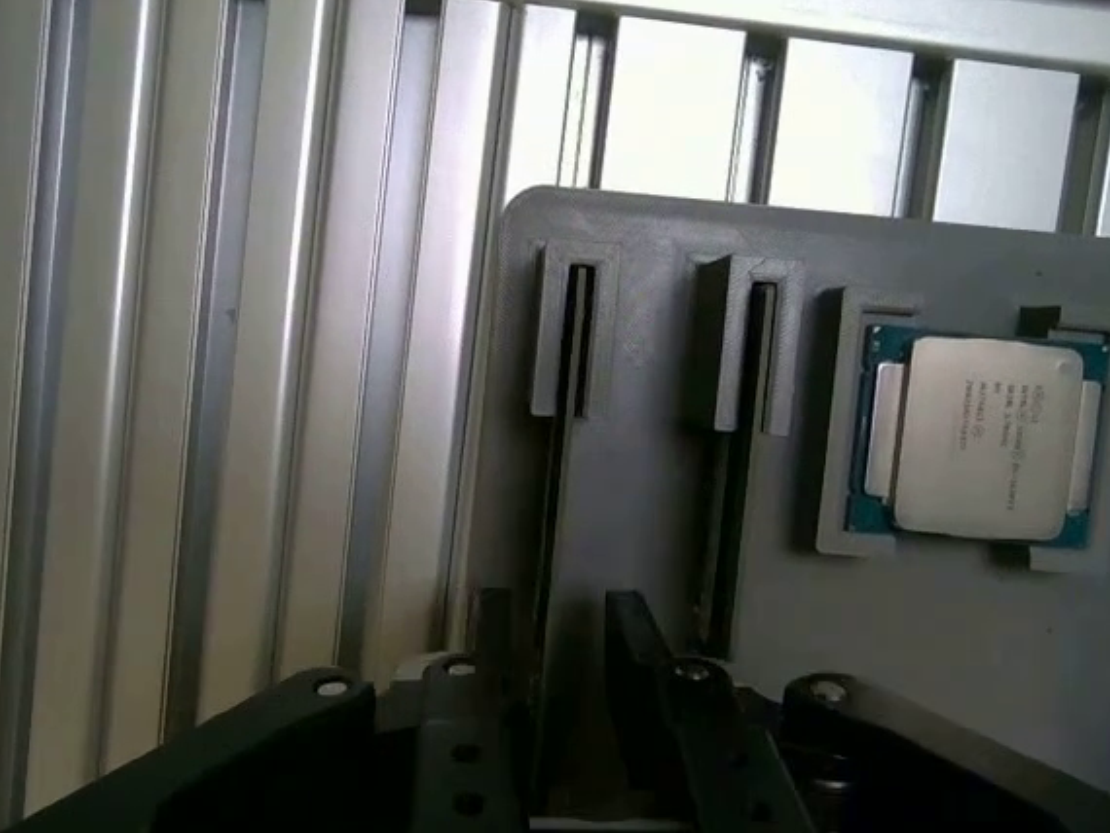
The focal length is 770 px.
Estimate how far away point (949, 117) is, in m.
0.178
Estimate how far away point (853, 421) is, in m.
0.163
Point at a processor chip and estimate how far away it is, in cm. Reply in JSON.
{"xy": [990, 423], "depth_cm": 16.0}
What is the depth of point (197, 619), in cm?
18.4
